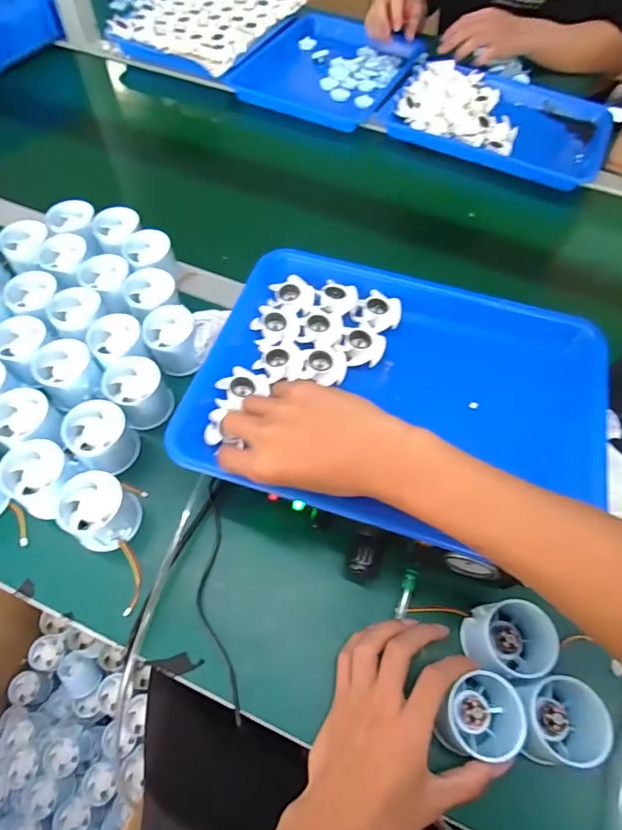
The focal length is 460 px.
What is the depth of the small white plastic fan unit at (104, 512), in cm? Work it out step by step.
Edges: (56, 513), (143, 513)
Actual size ≈ 7.4 cm
Size in pixels = 143 - 56 = 87 px
Distance = focal length · actual size / size in pixels = 460 · 7.4 / 87 = 39.1 cm
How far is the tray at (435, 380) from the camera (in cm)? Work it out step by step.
Edges: (182, 398), (607, 506)
Actual size ≈ 38.4 cm
Size in pixels = √((607 - 182)² + (506 - 398)²) = 439 px
Distance = focal length · actual size / size in pixels = 460 · 38.4 / 439 = 40.2 cm
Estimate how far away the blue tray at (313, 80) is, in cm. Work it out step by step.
Edges: (227, 82), (421, 45)
Actual size ≈ 35.3 cm
Size in pixels = √((421 - 227)² + (82 - 45)²) = 197 px
Distance = focal length · actual size / size in pixels = 460 · 35.3 / 197 = 82.4 cm
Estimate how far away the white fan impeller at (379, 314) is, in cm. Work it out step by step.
Edges: (358, 302), (399, 322)
Actual size ≈ 4.5 cm
Size in pixels = √((399 - 358)² + (322 - 302)²) = 46 px
Distance = focal length · actual size / size in pixels = 460 · 4.5 / 46 = 45.0 cm
